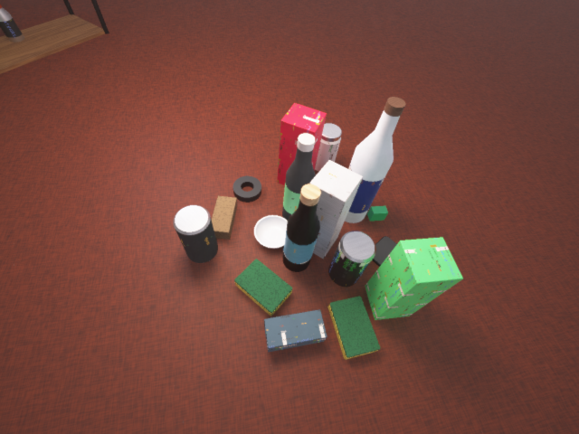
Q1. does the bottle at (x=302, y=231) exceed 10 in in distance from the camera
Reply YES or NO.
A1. YES

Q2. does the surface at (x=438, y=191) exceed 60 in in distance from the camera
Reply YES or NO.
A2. NO

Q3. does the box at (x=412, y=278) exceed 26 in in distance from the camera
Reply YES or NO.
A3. NO

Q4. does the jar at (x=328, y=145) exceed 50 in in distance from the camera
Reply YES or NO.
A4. NO

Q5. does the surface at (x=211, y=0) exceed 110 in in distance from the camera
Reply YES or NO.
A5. NO

